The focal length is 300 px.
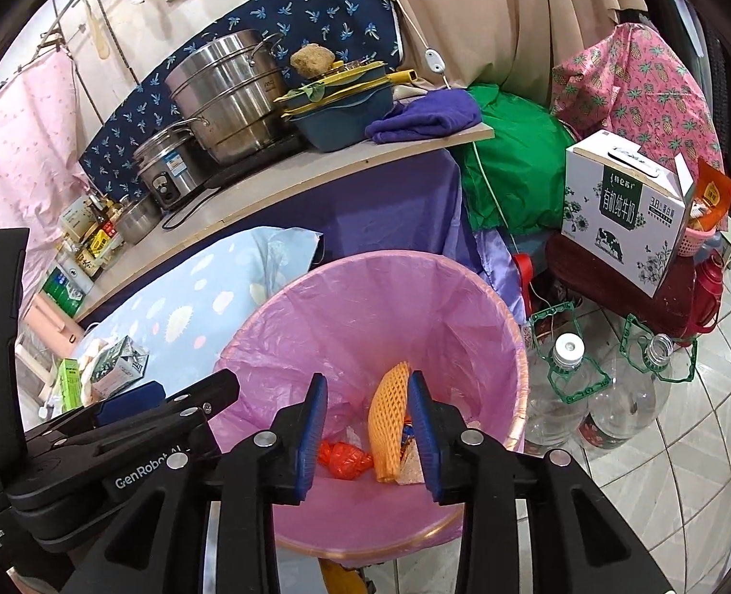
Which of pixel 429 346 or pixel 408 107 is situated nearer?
pixel 429 346

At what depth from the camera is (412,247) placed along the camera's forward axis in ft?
2.189

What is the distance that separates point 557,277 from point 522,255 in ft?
0.318

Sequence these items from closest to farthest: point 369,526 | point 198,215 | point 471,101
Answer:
point 369,526
point 471,101
point 198,215

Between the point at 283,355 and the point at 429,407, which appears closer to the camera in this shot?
the point at 429,407

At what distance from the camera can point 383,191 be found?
57.4 cm

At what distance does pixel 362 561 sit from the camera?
10.8 cm

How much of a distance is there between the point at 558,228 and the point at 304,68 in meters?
0.721

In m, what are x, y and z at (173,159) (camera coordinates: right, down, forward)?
(-0.567, -0.412, 0.680)

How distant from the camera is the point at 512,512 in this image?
4.6cm

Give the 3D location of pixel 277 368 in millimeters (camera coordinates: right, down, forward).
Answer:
(-85, 69, 276)

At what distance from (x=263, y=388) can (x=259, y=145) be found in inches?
23.77

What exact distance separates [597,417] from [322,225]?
778 millimetres

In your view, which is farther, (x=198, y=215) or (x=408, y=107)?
(x=198, y=215)

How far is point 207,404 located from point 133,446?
0.174 feet

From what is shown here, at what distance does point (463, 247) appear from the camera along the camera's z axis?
653mm

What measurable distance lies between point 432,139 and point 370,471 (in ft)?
1.520

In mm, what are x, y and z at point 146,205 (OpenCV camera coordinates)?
(-716, -310, 752)

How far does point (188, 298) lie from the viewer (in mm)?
392

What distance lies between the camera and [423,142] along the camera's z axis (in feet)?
1.353

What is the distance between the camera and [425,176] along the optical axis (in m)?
0.554

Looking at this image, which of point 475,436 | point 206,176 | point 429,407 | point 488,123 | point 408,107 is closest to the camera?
point 475,436

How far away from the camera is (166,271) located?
21.58 inches
